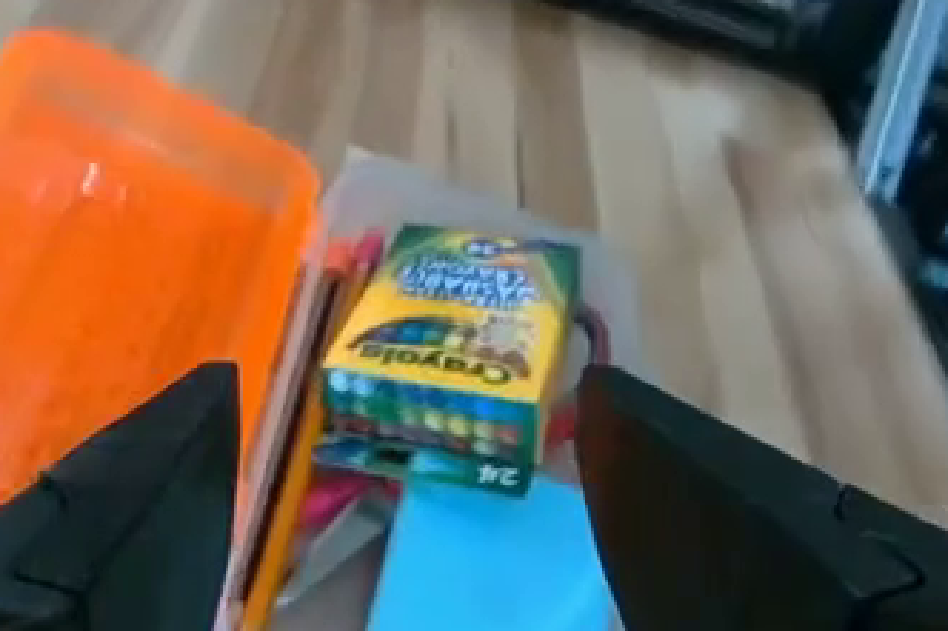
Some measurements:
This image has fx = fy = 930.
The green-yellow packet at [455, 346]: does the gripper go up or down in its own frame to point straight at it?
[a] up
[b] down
[b] down
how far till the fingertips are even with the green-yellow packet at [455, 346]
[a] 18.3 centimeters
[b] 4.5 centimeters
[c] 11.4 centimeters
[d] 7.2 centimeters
[a] 18.3 centimeters
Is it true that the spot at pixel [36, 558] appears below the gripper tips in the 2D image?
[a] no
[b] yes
[b] yes
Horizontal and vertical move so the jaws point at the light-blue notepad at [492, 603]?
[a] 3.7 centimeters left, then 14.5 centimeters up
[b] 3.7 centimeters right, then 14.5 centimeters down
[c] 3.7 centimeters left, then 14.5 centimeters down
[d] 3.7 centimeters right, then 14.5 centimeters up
[b] 3.7 centimeters right, then 14.5 centimeters down
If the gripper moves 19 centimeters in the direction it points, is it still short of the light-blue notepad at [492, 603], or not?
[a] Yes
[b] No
[b] No
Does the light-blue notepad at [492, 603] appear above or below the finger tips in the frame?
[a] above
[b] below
[b] below
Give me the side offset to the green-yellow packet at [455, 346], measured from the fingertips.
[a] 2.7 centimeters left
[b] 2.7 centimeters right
[b] 2.7 centimeters right
